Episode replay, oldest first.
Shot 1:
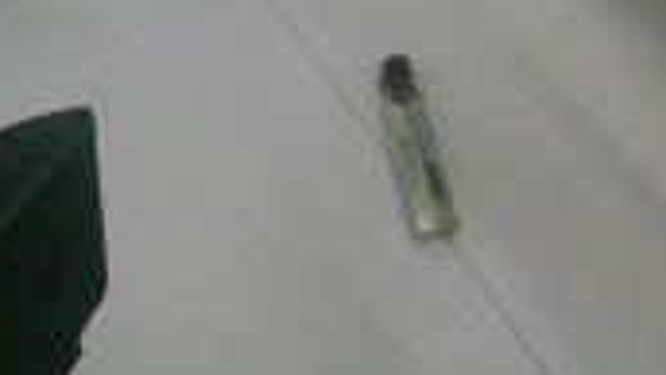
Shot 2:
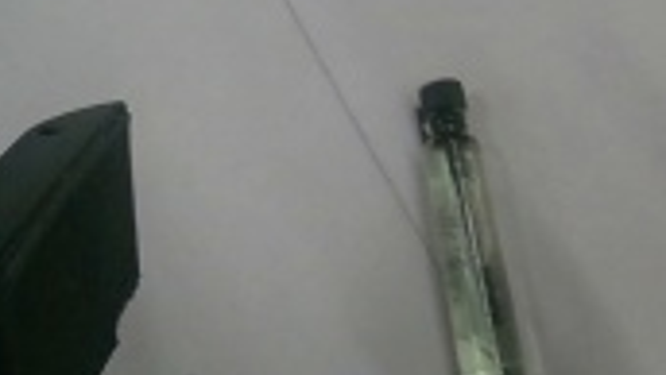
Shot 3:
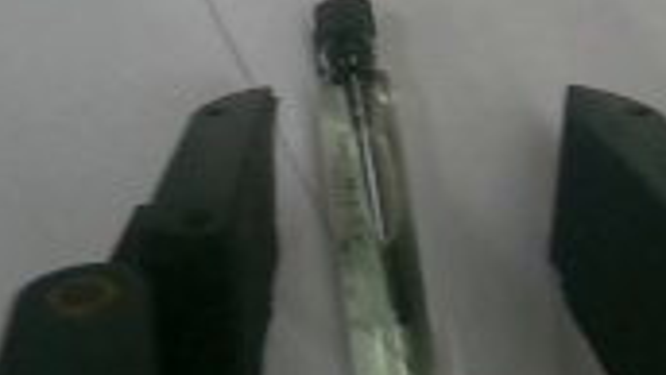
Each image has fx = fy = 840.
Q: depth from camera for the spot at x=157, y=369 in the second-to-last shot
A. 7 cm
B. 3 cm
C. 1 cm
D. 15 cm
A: D
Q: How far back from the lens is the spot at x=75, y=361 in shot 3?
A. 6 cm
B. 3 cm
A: A
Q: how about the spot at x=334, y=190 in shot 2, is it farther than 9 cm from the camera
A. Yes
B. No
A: A
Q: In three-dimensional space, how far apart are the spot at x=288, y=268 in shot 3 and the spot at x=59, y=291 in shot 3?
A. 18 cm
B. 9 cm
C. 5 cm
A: C
